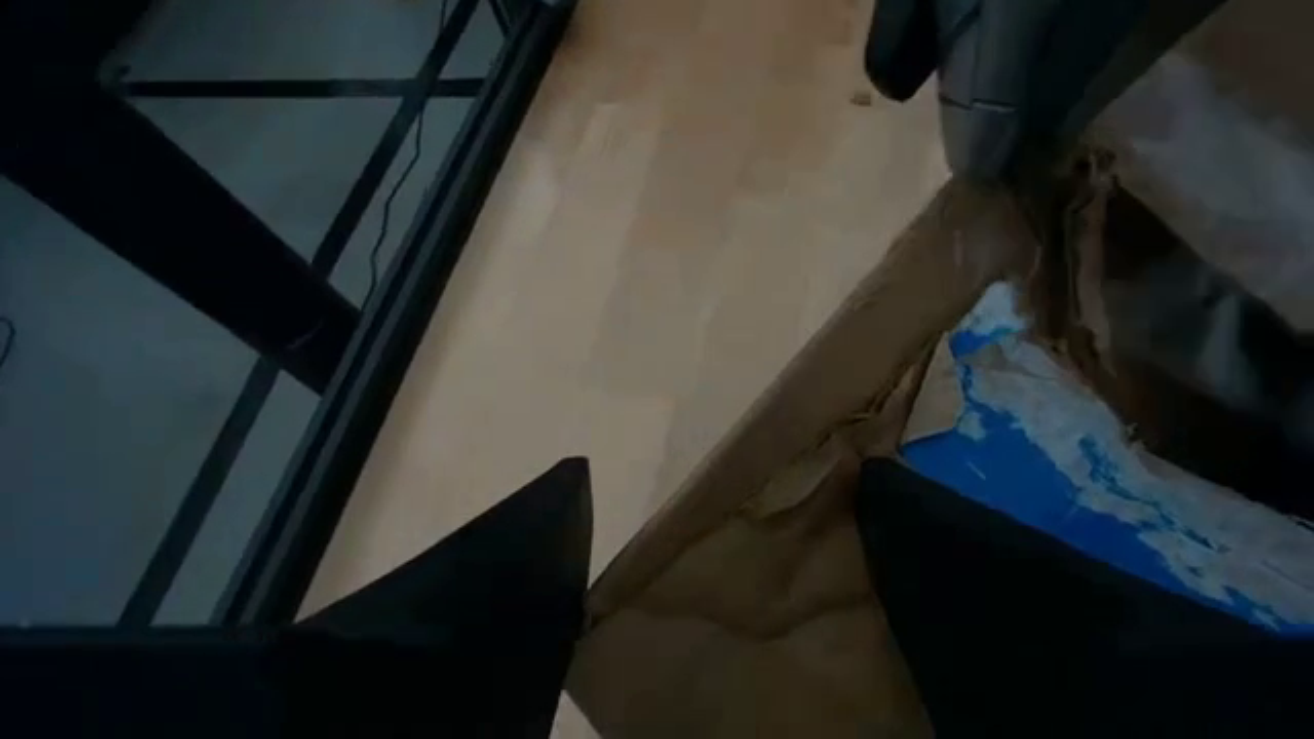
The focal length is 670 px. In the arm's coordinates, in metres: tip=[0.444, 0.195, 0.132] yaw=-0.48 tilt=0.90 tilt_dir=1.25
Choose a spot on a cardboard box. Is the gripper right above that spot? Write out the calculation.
Cardboard box: pixel (824, 512)
Where the gripper would land: (724, 492)
Offset right in the picture: about 0.015 m
Offset up in the picture: about -0.003 m
Picture right, in the arm's axes = (cos(yaw), sin(yaw)) = (cos(-0.48), sin(-0.48)) = (0.887, -0.462)
Picture up, in the arm's axes = (-sin(yaw), cos(yaw)) = (0.462, 0.887)
Move = offset right * picture right + offset up * picture up = 0.015 * (0.887, -0.462) + (-0.003) * (0.462, 0.887) = (0.012, -0.010) m
Goal = tip + move = (0.444, 0.195) + (0.012, -0.010) = (0.456, 0.185) m
Length of the move = sqrt(0.012^2 + (-0.010)^2) = 0.016 m
Lined up (within 0.02 m)? 0.016 < 0.02, so yes
